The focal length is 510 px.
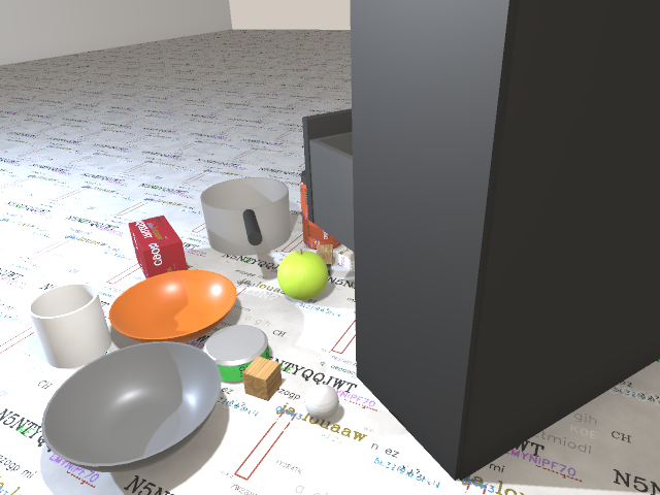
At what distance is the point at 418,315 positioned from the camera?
19.53 inches

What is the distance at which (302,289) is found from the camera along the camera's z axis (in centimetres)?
78.3

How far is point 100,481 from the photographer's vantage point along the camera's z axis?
1.752 feet

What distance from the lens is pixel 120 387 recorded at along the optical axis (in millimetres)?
630

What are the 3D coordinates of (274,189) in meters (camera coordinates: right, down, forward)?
(-0.114, -0.121, 1.058)

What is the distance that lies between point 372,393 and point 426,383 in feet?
0.428

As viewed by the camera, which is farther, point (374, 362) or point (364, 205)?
point (374, 362)

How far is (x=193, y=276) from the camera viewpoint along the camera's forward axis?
2.729 feet

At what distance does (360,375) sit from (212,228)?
0.451m

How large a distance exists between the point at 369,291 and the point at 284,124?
137.9 centimetres

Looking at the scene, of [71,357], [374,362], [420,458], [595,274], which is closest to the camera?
[595,274]

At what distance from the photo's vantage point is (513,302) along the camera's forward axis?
44.1 centimetres

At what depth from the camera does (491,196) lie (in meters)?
0.377

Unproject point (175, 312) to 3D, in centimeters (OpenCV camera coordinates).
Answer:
(-24.0, 10.2, 79.6)

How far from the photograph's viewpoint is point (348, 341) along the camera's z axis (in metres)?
0.724

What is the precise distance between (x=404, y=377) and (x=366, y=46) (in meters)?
0.337

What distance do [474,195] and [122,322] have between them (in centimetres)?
56.4

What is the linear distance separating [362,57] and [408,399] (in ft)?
1.166

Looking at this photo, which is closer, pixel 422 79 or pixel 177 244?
pixel 422 79

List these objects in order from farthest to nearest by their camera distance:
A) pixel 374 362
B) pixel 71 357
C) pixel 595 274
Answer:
pixel 71 357 → pixel 374 362 → pixel 595 274

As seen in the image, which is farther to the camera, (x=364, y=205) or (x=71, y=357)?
(x=71, y=357)

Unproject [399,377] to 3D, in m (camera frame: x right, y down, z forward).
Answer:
(0.077, 0.143, 0.561)

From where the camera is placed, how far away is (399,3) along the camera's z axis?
40.1cm
